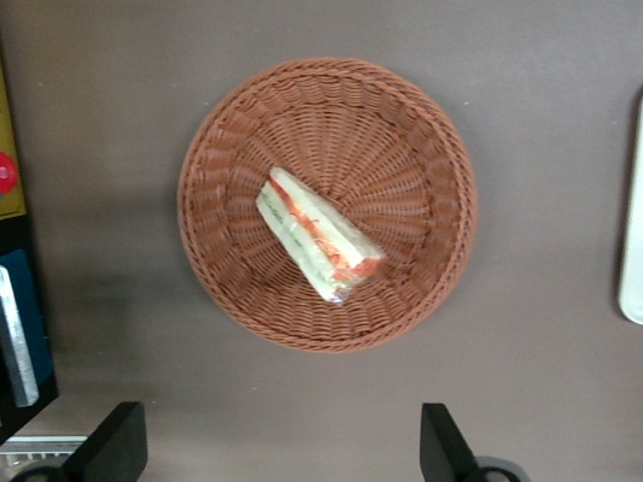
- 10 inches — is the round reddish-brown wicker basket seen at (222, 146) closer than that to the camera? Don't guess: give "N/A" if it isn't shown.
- No
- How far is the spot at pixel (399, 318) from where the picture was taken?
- Approx. 19.1 inches
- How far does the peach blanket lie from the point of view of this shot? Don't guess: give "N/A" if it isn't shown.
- N/A
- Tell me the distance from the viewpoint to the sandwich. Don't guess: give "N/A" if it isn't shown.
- Approx. 16.6 inches
